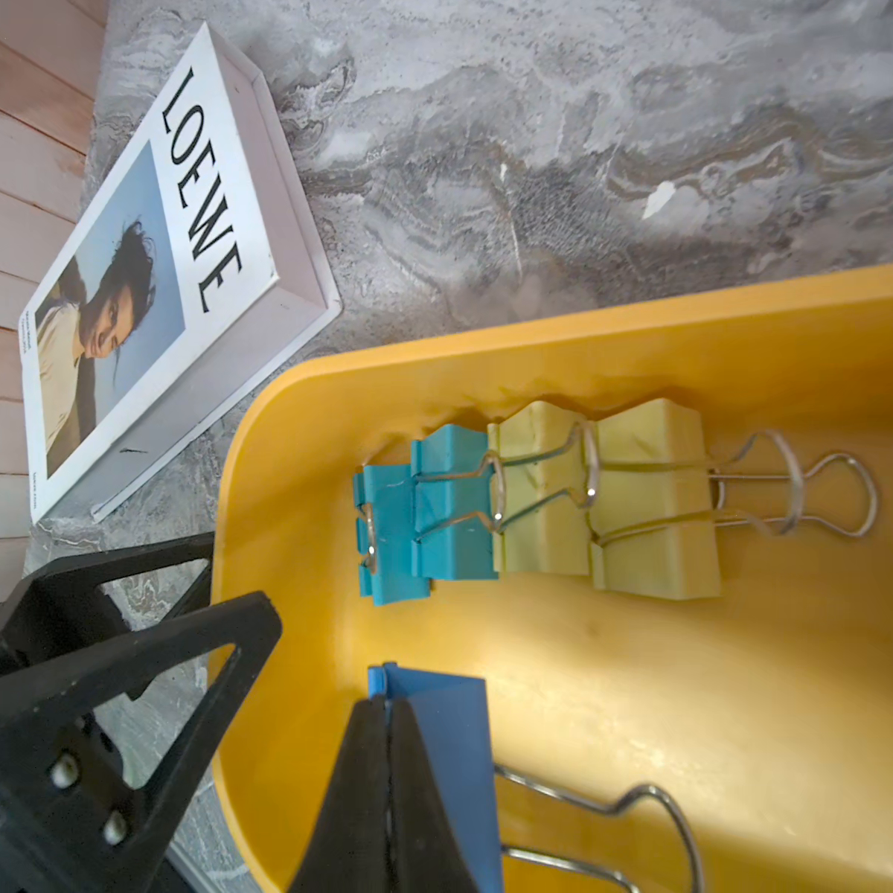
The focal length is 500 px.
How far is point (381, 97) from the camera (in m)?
0.25
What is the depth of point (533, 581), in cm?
18.1
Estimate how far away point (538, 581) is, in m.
0.18
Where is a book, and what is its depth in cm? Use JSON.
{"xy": [184, 295], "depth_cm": 26.1}
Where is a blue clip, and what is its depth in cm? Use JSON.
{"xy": [451, 550], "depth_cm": 17.6}
